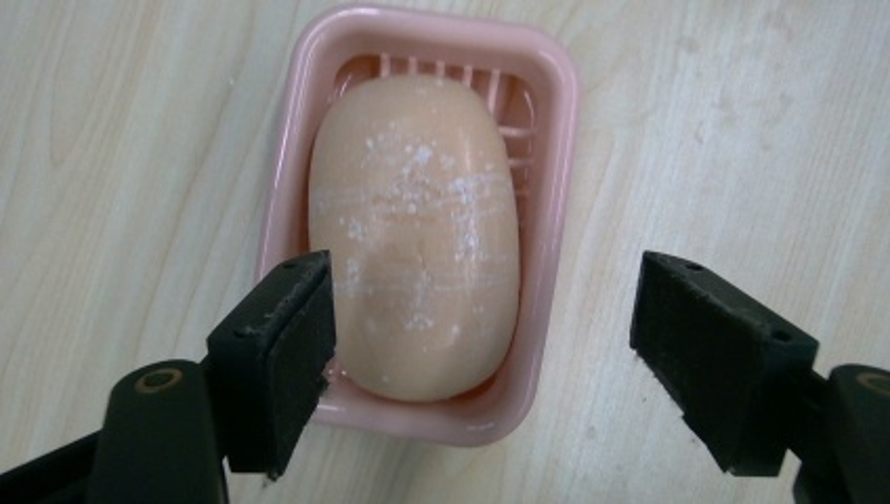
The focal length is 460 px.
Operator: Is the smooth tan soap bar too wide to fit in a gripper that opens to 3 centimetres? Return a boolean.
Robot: true
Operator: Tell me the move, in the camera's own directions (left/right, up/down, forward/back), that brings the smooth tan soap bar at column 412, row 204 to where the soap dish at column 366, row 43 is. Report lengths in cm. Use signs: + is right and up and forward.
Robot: [-1.6, +5.2, +2.1]
